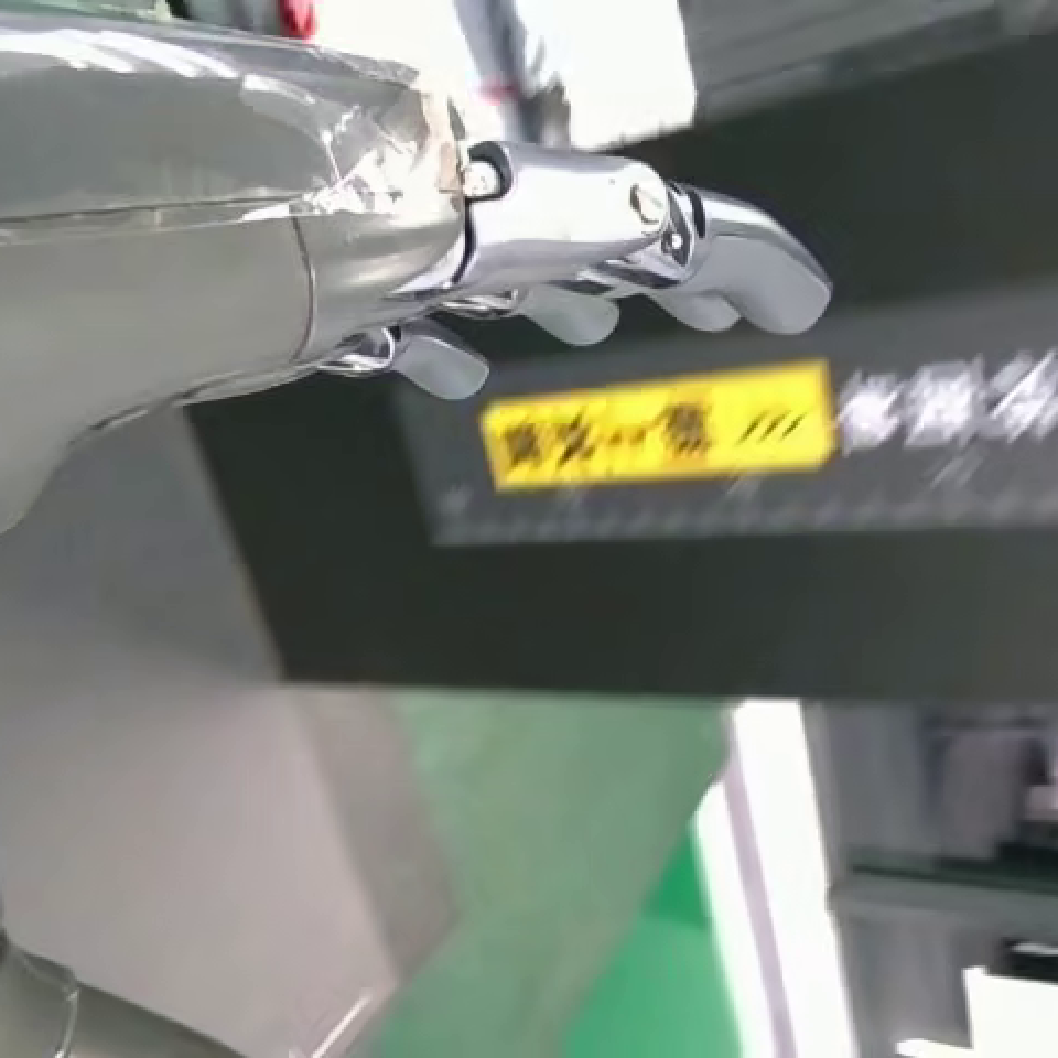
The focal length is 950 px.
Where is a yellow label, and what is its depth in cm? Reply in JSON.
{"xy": [660, 426], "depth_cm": 23.7}
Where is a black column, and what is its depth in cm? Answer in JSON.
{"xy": [1021, 439], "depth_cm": 20.0}
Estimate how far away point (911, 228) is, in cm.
19.4
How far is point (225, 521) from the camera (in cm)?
32.7
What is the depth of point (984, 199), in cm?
18.6
